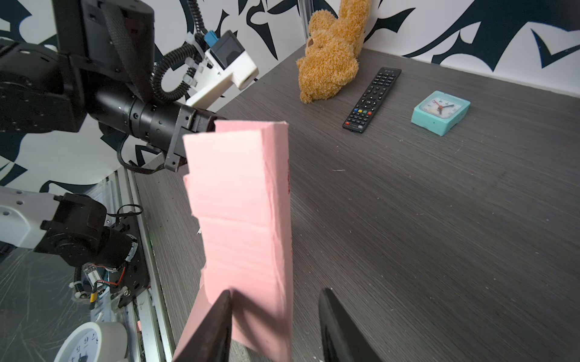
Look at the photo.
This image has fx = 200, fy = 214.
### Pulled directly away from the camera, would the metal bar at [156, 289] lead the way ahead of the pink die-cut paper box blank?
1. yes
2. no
1. yes

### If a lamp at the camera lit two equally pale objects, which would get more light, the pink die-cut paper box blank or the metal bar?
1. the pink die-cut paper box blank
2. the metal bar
1. the pink die-cut paper box blank

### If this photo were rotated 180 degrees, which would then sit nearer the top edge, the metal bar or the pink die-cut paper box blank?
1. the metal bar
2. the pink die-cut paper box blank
1. the metal bar

